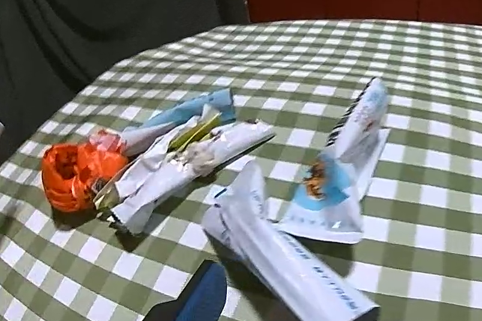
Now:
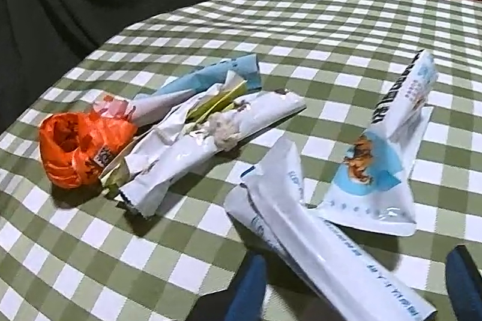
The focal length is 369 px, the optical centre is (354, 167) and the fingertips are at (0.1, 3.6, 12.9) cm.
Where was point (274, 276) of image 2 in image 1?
[242, 282]
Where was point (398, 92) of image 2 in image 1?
[349, 118]
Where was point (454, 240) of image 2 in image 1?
[407, 248]
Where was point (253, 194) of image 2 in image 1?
[224, 212]
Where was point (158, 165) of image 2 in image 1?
[144, 190]
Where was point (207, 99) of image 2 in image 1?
[186, 130]
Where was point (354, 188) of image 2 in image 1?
[311, 204]
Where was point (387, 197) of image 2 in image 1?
[338, 211]
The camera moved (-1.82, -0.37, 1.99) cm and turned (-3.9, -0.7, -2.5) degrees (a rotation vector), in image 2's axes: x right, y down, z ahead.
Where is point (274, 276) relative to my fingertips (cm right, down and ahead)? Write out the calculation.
Match in image 1: (242, 282)
Lens distortion: too large to triangulate
Estimated depth ~ 13.5 cm
Right of the camera ~ -3.0 cm
Down from the camera ~ 4.2 cm
From the fingertips = (right, down, depth) - fingertips = (-3.0, 4.2, 13.5) - (0.1, 3.6, 12.9) = (-3.1, 0.6, 0.6) cm
Between the fingers? maybe
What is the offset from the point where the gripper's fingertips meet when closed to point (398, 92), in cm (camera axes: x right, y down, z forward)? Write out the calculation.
Match in image 1: (349, 118)
Lens distortion: small
With the camera's turn undone = (349, 118) rotated by (3.9, 0.7, 2.5) degrees = (356, 92)
Disparity in x = 356 - 398 = -42 px
Pixels from centre = 356 - 354 = 2 px
Depth = (focal length * move right - pixels from centre * move ahead) / disparity = (369 * (-1.82) - 2 * 1.99) / (-42) = (-671.58 - 3.98) / (-42) = -675.56 / (-42) = 16.1 cm
Right of the camera = (x - centre x) * depth / focal length = (398 - 354) * 16.1 / 369 = 1.9 cm
Down from the camera = (y - centre y) * depth / focal length = (92 - 167) * 16.1 / 369 = -3.3 cm
From the fingertips = (right, down, depth) - fingertips = (1.9, -3.3, 16.1) - (0.1, 3.6, 12.9) = (1.8, -6.9, 3.2) cm
Between the fingers? no
